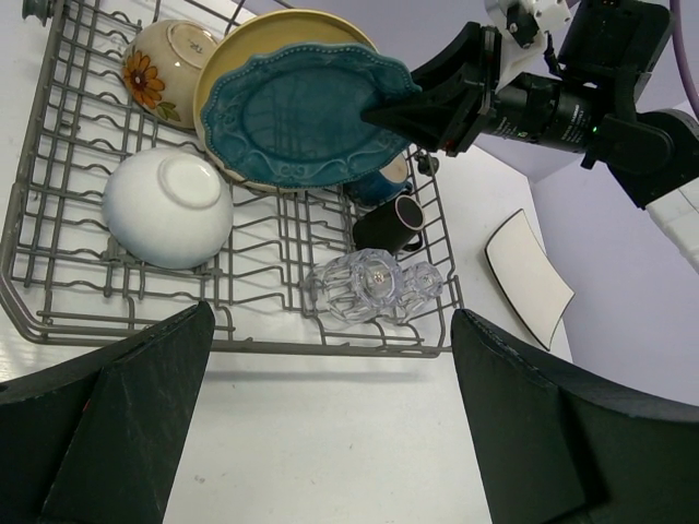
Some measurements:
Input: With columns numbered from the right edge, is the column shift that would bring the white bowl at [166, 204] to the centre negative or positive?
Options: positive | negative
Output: negative
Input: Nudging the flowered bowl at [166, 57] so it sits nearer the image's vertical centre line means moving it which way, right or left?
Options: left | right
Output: right
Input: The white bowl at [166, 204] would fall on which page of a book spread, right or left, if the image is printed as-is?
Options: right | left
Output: left
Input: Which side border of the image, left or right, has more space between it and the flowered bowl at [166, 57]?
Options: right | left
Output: right
